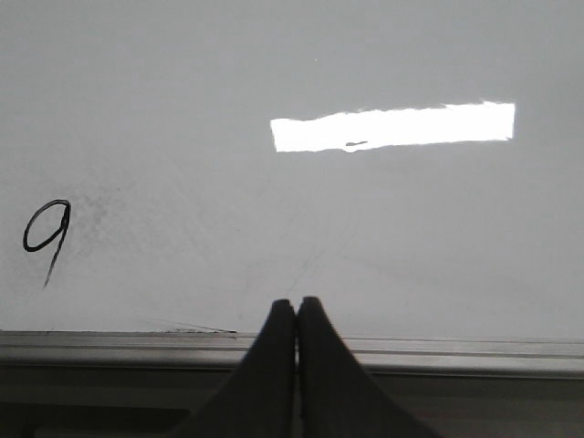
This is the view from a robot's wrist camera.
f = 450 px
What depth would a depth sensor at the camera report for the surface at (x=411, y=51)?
328 millimetres.

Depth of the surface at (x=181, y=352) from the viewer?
288 millimetres.

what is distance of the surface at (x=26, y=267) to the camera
332 millimetres.

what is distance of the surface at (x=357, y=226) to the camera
298 millimetres.

